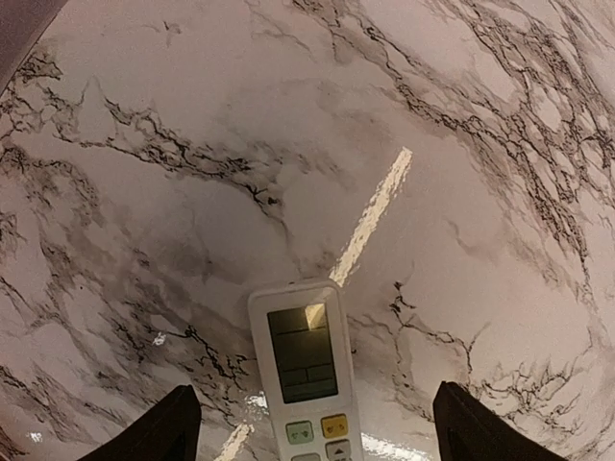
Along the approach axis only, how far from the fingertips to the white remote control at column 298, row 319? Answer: 3.0 centimeters
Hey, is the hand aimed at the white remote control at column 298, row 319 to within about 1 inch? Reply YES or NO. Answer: YES
